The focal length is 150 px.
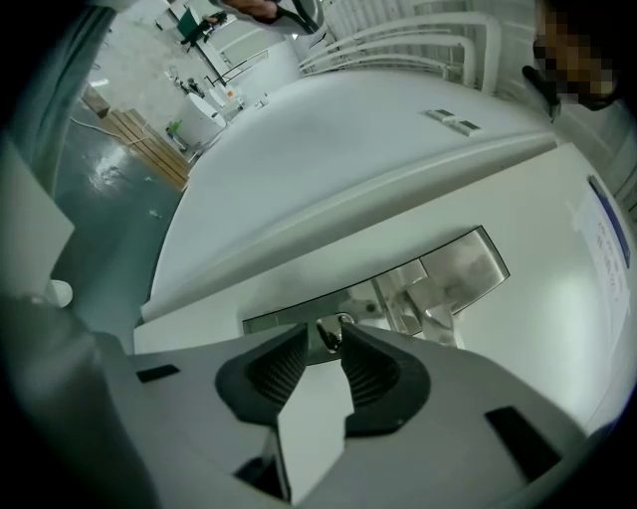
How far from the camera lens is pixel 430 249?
138mm

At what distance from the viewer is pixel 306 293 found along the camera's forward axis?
0.568ft

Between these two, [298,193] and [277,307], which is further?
[298,193]

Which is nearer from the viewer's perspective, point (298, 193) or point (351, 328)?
point (351, 328)

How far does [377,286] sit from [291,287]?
103 millimetres

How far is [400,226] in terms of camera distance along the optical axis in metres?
0.158

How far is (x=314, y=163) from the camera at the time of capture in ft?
1.184

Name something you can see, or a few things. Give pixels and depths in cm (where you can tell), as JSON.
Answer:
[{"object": "small dark metal key", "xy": [327, 337]}, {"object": "brushed silver lock plate", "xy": [438, 283], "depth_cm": 12.3}]

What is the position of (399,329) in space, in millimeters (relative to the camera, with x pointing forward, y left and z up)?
(125, -76, -75)

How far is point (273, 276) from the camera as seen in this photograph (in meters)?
0.198

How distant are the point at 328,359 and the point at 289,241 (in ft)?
0.609

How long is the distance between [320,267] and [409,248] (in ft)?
0.335

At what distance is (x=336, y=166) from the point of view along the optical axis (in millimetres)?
318

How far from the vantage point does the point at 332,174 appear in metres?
0.308

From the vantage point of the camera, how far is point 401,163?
25.6 cm

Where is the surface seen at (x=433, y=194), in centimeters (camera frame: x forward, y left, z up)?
(19.0, -17.4, 8.9)

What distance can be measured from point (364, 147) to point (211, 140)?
238.8 cm

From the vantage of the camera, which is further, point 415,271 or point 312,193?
point 312,193
